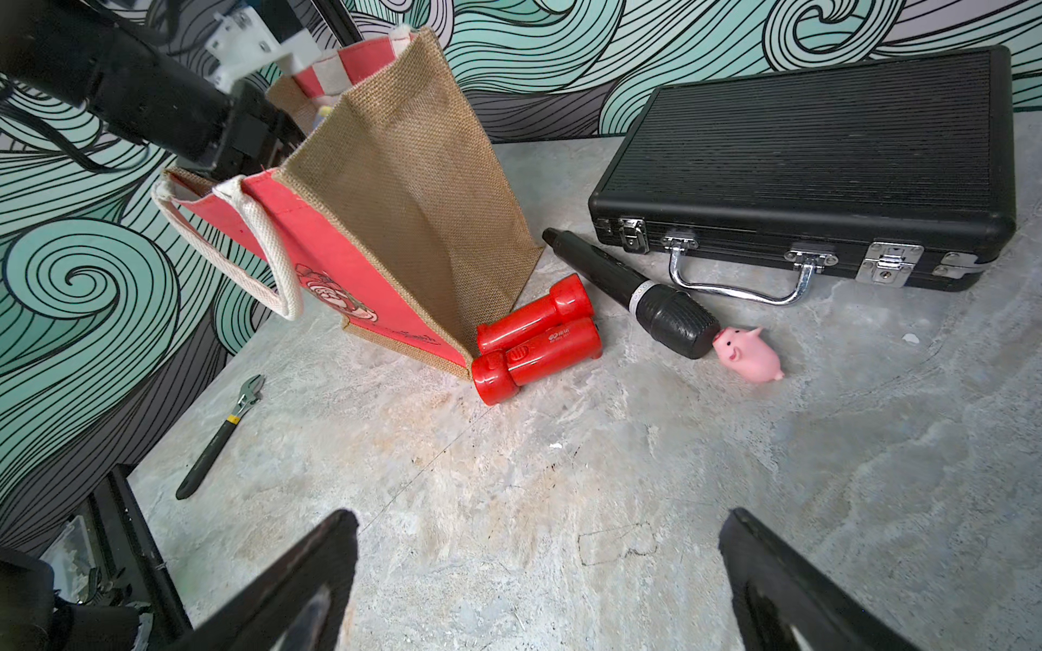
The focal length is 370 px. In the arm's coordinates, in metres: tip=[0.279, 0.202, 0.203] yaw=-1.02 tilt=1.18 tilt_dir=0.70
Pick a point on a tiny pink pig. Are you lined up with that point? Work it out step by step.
Tiny pink pig: pixel (747, 356)
Where the gripper would land if it went straight down: (636, 601)
Gap right in the image ≈ 0.108 m
Gap up in the image ≈ 0.133 m
Image right, in the arm's axes = (cos(yaw), sin(yaw)) = (cos(-1.02), sin(-1.02)) = (0.523, -0.852)
Image up, in the arm's axes = (-sin(yaw), cos(yaw)) = (0.852, 0.523)
Move = gap right * image right + gap up * image up = 0.108 * (0.523, -0.852) + 0.133 * (0.852, 0.523) = (0.170, -0.022) m
Goal = tip + move = (0.279, 0.202) + (0.170, -0.022) = (0.449, 0.180) m
Distance to move = sqrt(0.170^2 + (-0.022)^2) = 0.171 m
Lined up (within 0.02 m)? 0.171 >= 0.02, so no
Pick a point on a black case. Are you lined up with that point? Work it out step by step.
Black case: pixel (841, 159)
Where the gripper would land if it went straight down: (636, 601)
Gap right in the image ≈ 0.218 m
Gap up in the image ≈ 0.265 m
Image right, in the arm's axes = (cos(yaw), sin(yaw)) = (cos(-1.02), sin(-1.02)) = (0.523, -0.852)
Image up, in the arm's axes = (-sin(yaw), cos(yaw)) = (0.852, 0.523)
Move = gap right * image right + gap up * image up = 0.218 * (0.523, -0.852) + 0.265 * (0.852, 0.523) = (0.340, -0.047) m
Goal = tip + move = (0.279, 0.202) + (0.340, -0.047) = (0.619, 0.155) m
Distance to move = sqrt(0.340^2 + (-0.047)^2) = 0.343 m
Lined up (within 0.02 m)? 0.343 >= 0.02, so no
